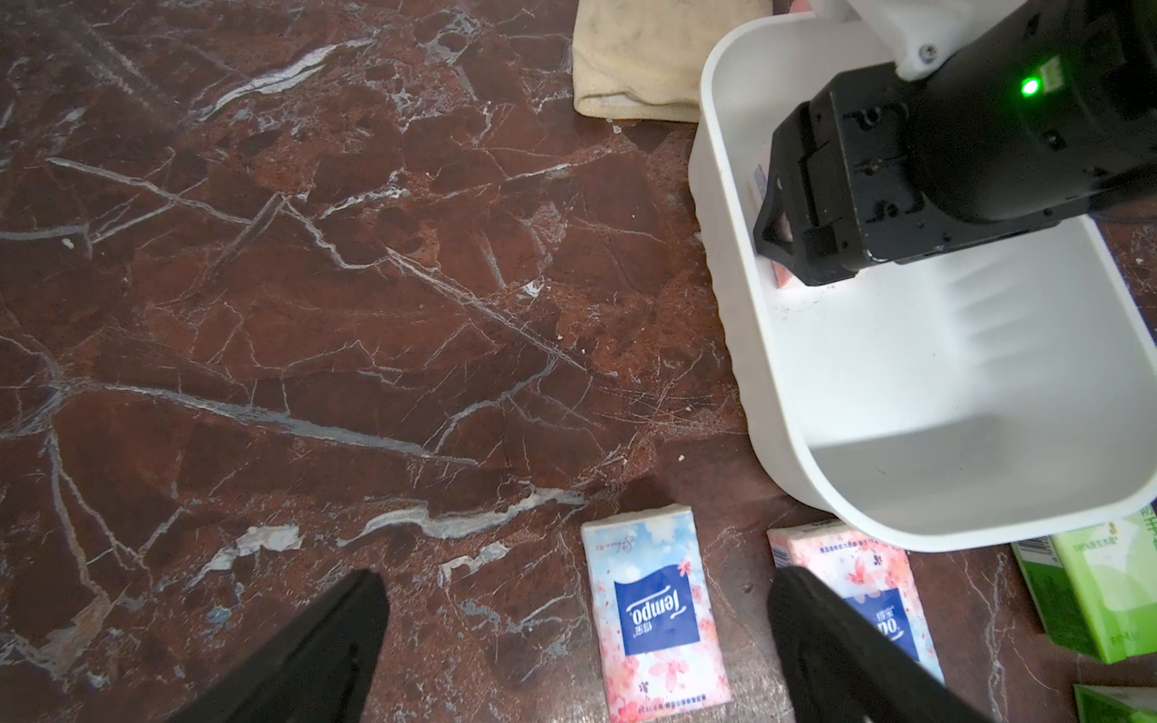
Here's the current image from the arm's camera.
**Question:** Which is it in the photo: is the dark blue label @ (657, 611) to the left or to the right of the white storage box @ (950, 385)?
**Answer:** left

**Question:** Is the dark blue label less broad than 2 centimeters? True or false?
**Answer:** false

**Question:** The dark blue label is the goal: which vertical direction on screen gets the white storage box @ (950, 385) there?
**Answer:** down

